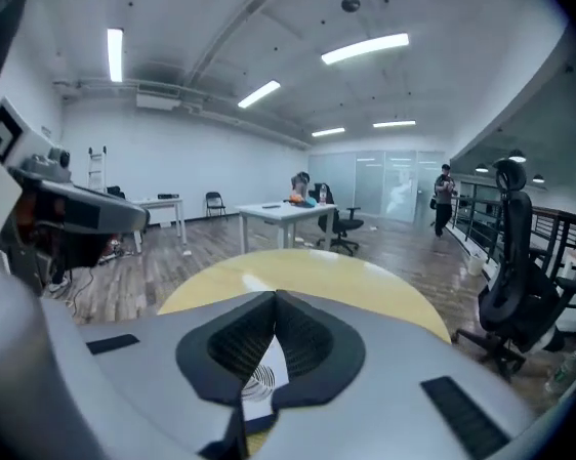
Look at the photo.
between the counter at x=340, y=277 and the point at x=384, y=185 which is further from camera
the point at x=384, y=185
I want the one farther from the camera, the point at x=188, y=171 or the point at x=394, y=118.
the point at x=394, y=118
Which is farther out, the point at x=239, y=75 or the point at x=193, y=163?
the point at x=193, y=163
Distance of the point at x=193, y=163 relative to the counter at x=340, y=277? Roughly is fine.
approximately 4.4 meters
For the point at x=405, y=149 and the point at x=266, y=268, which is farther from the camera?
the point at x=405, y=149
